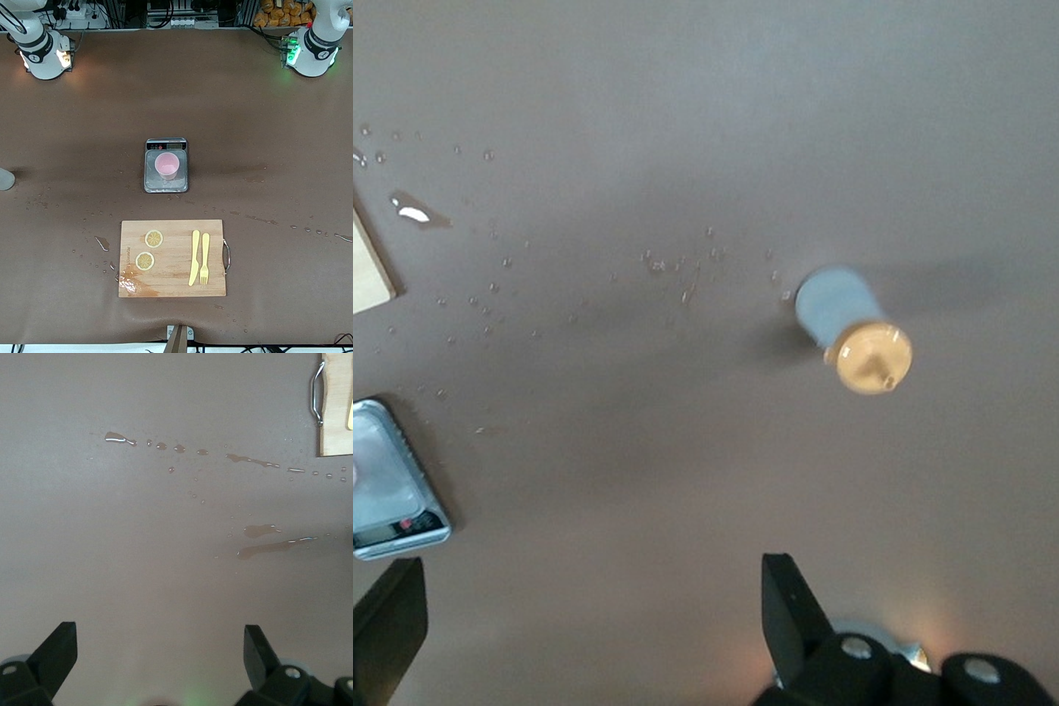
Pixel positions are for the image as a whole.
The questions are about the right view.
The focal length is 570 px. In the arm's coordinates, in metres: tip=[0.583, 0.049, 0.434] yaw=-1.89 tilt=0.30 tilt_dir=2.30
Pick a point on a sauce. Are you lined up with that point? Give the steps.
Sauce: at (855, 327)
Spot straight below the gripper: (682, 256)
Error right in the image ≈ 0.138 m
Error up in the image ≈ -0.021 m
Image right, in the arm's axes = (cos(yaw), sin(yaw)) = (cos(-1.89), sin(-1.89)) = (-0.314, -0.949)
Image up, in the arm's axes = (-sin(yaw), cos(yaw)) = (0.949, -0.314)
Move = error right * image right + error up * image up = 0.138 * (-0.314, -0.949) + (-0.021) * (0.949, -0.314) = (-0.063, -0.124) m
New position = tip + move = (0.583, 0.049) + (-0.063, -0.124) = (0.520, -0.075) m
Distance to move = sqrt((-0.063)^2 + (-0.124)^2) = 0.139 m
Lined up (within 0.02 m)? 0.139 >= 0.02, so no
